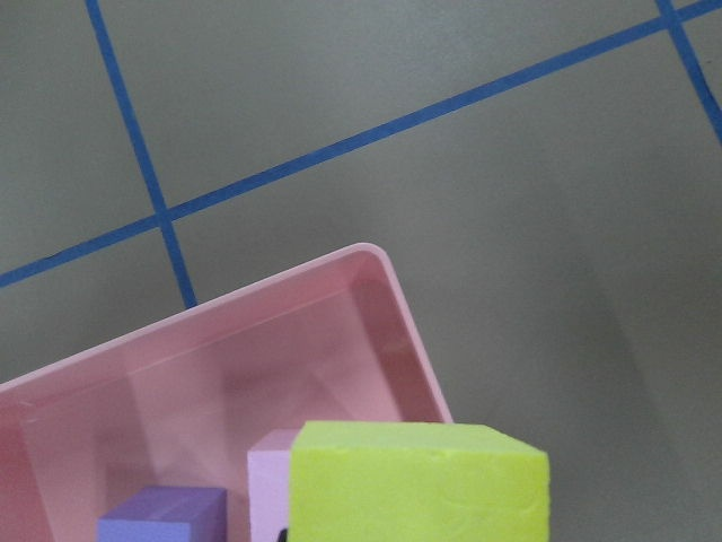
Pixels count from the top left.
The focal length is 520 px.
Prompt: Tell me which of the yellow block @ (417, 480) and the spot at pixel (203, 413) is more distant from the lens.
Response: The spot at pixel (203, 413).

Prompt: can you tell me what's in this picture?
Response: a bright yellow-green block is in front of a pink bin that has a couple of purple-toned blocks in it, with a grey surface marked by blue lines around it.

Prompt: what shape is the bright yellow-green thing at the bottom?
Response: a rectangular block

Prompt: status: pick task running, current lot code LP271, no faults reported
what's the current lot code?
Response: LP271

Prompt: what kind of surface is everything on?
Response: it's a plain grey surface with blue lines crossing it in a grid.

